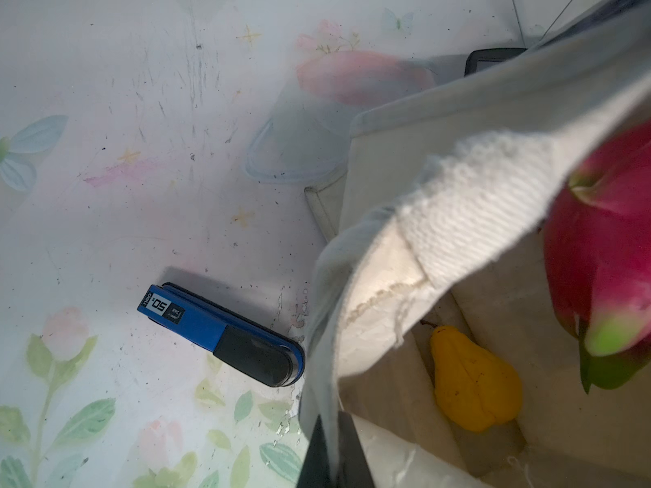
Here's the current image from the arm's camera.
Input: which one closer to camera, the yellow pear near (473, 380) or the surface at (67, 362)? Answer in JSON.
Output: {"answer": "yellow pear near (473, 380)"}
